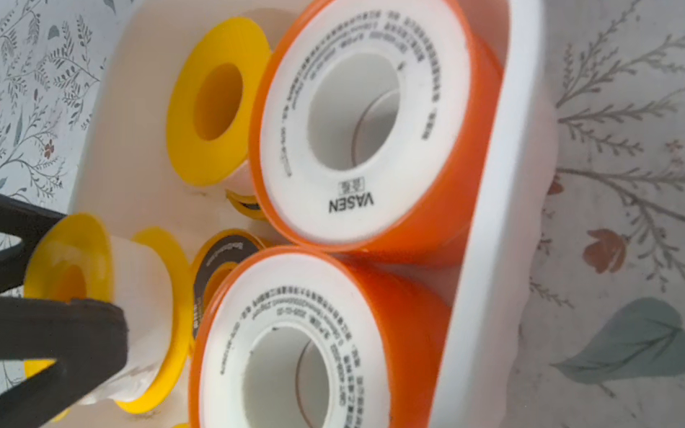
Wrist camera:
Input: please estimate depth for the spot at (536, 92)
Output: 9.3 centimeters, roughly.
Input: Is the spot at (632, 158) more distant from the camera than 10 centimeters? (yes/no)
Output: yes
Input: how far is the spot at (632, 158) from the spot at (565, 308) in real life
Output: About 4.3 centimeters apart.
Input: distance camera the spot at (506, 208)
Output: The camera is 9.0 centimeters from the spot at (506, 208).
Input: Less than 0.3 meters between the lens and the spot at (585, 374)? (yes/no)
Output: yes
